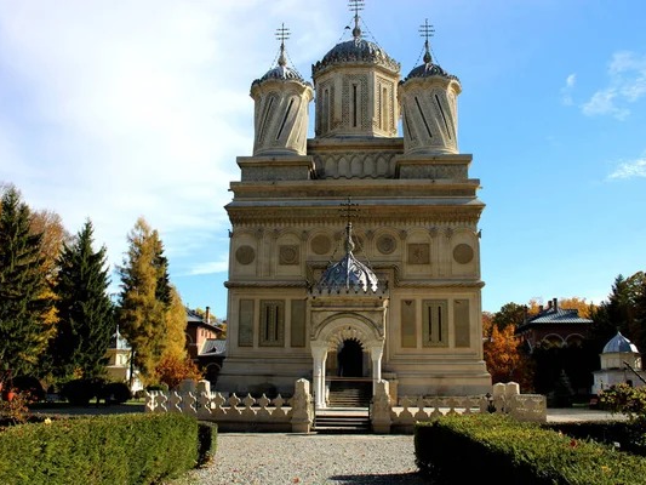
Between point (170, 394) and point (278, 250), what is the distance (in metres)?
10.2

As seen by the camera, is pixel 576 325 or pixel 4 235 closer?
pixel 4 235

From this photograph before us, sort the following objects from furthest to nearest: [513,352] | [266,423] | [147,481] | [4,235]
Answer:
[513,352], [4,235], [266,423], [147,481]

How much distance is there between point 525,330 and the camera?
53794mm

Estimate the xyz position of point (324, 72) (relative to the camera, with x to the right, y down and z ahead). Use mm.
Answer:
(60, -8354, 33219)

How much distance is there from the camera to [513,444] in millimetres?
7510

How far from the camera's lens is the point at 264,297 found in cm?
2799

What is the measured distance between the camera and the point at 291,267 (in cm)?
2820

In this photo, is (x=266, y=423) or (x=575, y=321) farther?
(x=575, y=321)

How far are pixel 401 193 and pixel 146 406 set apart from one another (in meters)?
14.5

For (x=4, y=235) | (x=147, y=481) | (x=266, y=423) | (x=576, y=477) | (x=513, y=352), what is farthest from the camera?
(x=513, y=352)

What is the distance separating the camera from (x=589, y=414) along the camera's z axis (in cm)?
2543

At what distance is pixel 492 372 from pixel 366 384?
78.1 ft

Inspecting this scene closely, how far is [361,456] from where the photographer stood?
13463 millimetres

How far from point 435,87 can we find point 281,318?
12400mm

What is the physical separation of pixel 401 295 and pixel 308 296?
630 centimetres

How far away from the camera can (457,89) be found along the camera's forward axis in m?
31.1

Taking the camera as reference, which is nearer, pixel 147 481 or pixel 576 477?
pixel 576 477

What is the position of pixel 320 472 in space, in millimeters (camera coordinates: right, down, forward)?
(-41, 3889, 11469)

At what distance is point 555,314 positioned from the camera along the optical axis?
168ft

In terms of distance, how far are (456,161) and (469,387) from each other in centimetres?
963

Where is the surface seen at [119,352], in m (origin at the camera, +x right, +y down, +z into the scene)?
(-14.54, 7.83, 48.34)

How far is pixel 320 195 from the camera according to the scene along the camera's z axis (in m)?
28.9
